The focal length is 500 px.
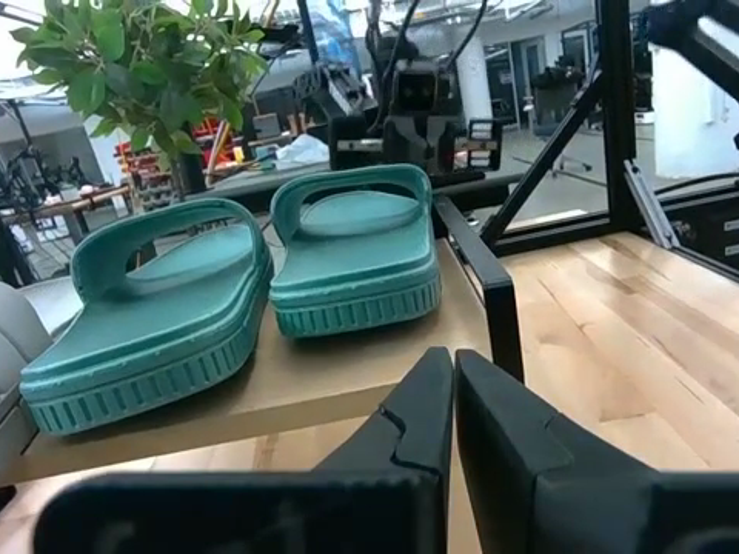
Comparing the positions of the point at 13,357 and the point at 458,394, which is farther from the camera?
the point at 13,357

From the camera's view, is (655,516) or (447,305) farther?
(447,305)

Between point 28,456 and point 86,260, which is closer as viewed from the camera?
point 28,456

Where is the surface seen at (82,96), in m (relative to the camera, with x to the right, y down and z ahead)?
(-0.300, -0.190, 0.545)

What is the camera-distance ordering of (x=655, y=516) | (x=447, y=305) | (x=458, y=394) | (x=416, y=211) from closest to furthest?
1. (x=655, y=516)
2. (x=458, y=394)
3. (x=447, y=305)
4. (x=416, y=211)

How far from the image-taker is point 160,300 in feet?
0.86

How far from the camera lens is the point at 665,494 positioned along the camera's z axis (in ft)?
0.11

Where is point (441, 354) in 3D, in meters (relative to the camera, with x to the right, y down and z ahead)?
(0.015, 0.016, 0.101)

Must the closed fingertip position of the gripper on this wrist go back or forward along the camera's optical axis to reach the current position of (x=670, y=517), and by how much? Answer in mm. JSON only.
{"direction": "back", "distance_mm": 74}

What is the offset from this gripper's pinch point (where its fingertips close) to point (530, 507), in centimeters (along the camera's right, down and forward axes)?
(0.1, 0.8, -5.0)

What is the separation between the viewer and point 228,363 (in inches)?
8.25

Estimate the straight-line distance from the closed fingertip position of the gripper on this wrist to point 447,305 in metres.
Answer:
0.15

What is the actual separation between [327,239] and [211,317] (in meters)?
0.12

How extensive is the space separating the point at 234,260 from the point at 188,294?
0.178 feet

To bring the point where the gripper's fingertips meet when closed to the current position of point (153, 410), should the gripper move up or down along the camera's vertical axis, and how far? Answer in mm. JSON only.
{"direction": "down", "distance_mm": 35}

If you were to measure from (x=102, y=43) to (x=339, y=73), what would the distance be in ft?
0.74

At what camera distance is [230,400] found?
8.55 inches

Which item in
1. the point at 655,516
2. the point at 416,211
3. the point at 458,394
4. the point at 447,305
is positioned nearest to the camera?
the point at 655,516

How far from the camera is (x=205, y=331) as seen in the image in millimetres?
202

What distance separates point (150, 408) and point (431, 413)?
0.15 m

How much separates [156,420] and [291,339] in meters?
0.07

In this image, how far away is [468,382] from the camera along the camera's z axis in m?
0.09

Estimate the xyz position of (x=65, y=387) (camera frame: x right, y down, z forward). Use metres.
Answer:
(-0.108, 0.039, 0.185)

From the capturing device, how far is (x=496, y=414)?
2.83 inches

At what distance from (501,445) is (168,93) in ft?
1.94

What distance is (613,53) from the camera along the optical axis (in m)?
0.65

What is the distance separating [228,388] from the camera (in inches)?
8.91
